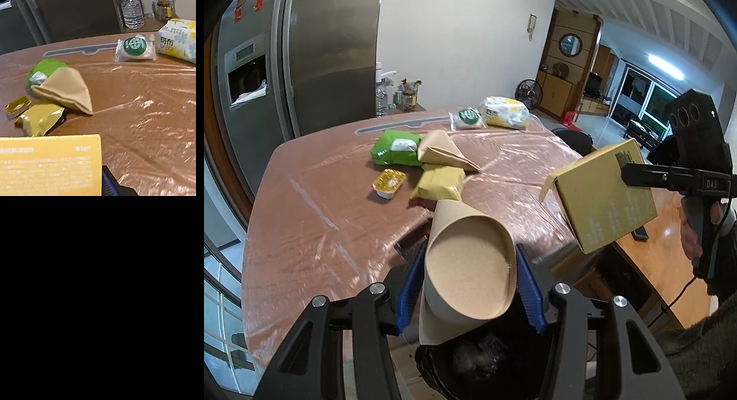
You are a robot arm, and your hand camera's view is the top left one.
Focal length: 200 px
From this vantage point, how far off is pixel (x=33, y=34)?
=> I'd estimate 43.7 inches.
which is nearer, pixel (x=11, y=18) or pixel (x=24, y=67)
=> The nearer one is pixel (x=24, y=67).
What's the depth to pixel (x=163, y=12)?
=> It's 55.0 inches away.
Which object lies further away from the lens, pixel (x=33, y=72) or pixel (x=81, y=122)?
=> Pixel (x=33, y=72) is the farther one.
